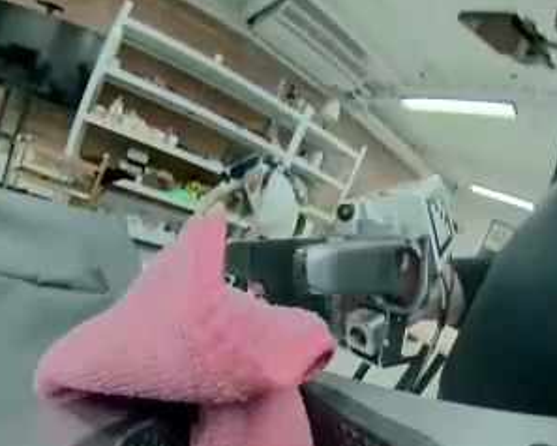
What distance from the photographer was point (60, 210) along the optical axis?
28.0cm

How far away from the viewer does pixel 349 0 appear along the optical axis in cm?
223.7

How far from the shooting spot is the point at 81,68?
6.406 feet

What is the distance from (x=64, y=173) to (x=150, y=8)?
194.4cm

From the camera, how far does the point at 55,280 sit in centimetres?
22.3

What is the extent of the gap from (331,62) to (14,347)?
3492 mm

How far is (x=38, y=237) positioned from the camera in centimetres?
24.1

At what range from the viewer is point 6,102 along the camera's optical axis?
1.776 m

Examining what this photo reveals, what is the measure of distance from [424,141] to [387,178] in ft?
3.077

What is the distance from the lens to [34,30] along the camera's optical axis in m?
1.619

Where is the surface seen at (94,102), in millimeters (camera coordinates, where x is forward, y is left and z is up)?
(2297, 1746, 1195)

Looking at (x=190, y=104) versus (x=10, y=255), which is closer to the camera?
(x=10, y=255)

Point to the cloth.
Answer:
[209,371]

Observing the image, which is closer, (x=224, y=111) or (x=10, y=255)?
(x=10, y=255)

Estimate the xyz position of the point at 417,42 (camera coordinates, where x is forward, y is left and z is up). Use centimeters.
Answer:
(240.7, -137.9, 176.2)

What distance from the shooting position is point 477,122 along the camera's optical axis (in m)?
3.203

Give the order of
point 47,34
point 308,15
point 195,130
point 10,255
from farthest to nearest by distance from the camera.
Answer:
point 195,130
point 308,15
point 47,34
point 10,255

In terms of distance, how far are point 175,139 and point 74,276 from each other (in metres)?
2.575
